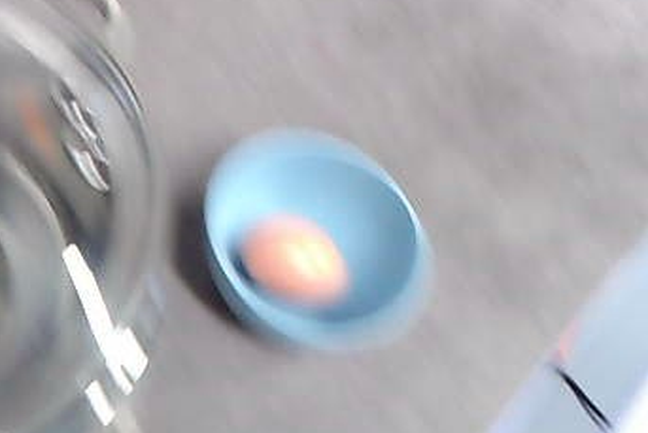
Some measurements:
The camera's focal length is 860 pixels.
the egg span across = 5.9 centimetres
